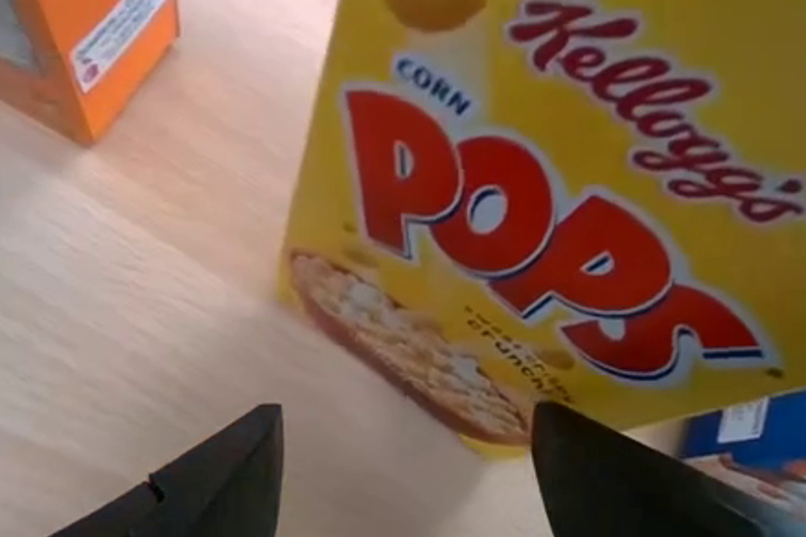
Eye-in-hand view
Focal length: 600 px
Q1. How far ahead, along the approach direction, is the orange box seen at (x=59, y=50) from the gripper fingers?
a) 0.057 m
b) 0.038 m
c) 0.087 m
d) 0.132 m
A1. b

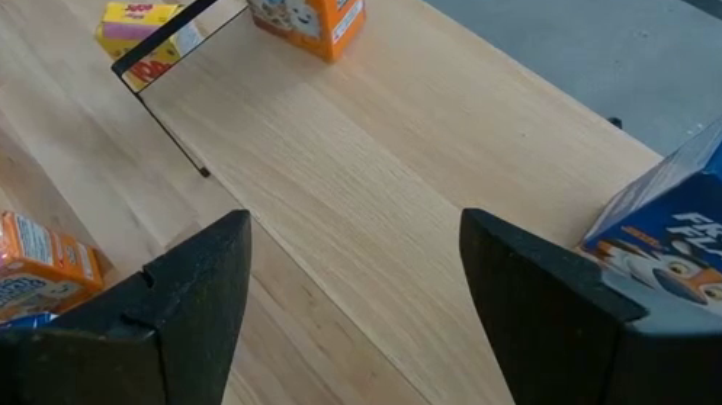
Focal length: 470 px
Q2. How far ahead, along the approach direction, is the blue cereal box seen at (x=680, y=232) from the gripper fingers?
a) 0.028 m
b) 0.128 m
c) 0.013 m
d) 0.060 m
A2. d

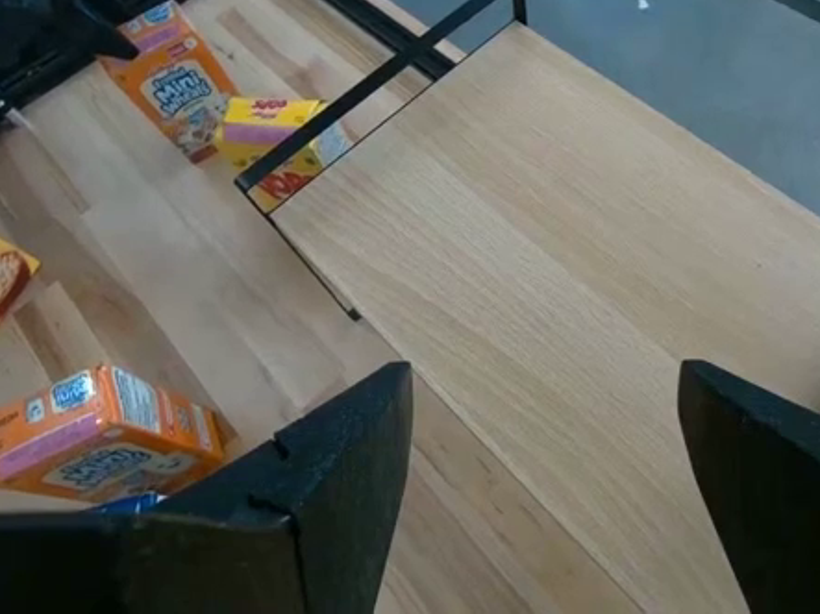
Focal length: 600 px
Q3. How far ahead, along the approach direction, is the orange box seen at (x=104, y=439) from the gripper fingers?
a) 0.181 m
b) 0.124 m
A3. a

